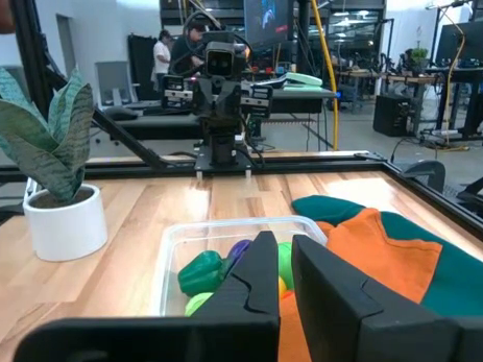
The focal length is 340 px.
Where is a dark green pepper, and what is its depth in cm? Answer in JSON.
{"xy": [199, 276], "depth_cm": 34.7}
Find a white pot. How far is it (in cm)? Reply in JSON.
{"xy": [69, 231], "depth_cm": 43.3}
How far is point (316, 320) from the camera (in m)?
0.079
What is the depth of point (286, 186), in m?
0.698
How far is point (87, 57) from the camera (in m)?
4.589
